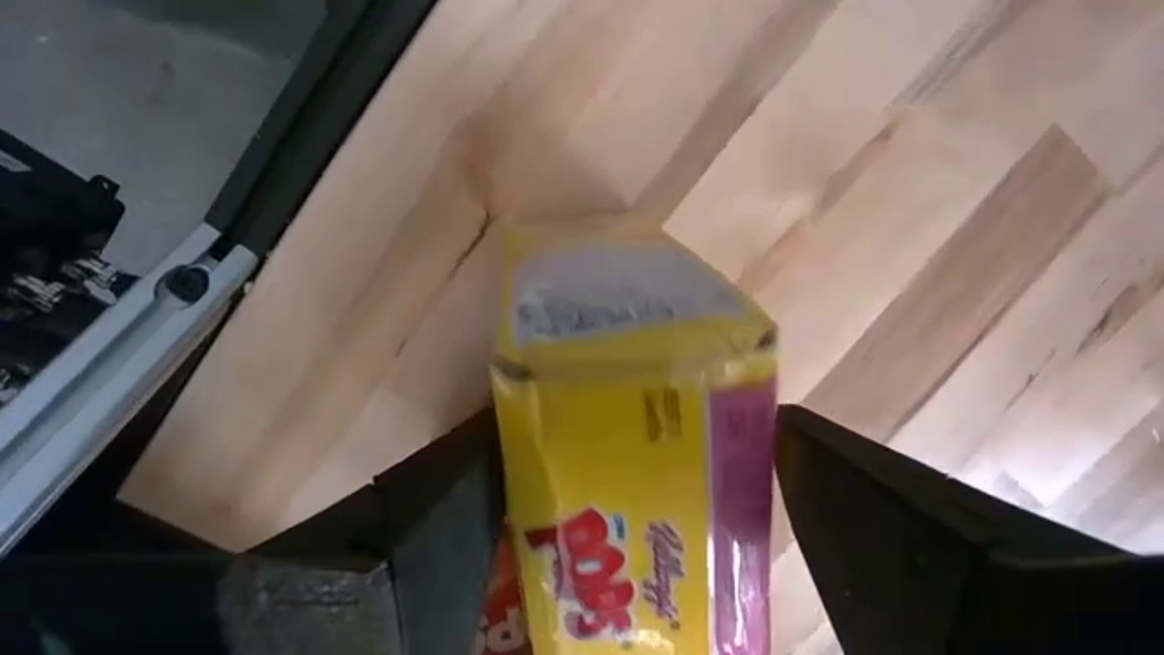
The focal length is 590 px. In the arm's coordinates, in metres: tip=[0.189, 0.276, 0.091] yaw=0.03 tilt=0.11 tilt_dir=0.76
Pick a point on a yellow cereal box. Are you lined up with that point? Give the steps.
Yellow cereal box: pixel (633, 455)
Spot straight below the gripper: (652, 429)
Error right in the image ≈ -0.007 m
Error up in the image ≈ 0.008 m (measured in the arm's xy plane; from this camera angle, the point appears below the landing spot)
Image right, in the arm's axes = (cos(yaw), sin(yaw)) = (cos(0.03), sin(0.03)) = (1.000, 0.030)
Image up, in the arm's axes = (-sin(yaw), cos(yaw)) = (-0.030, 1.000)
Move = error right · image right + error up · image up = -0.007 · (1.000, 0.030) + 0.008 · (-0.030, 1.000) = (-0.007, 0.008) m
Target = tip + move = (0.189, 0.276) + (-0.007, 0.008) = (0.182, 0.284) m
Distance to move = √((-0.007)² + 0.008²) = 0.011 m
Lined up (within 0.02 m)? 0.011 < 0.02, so yes
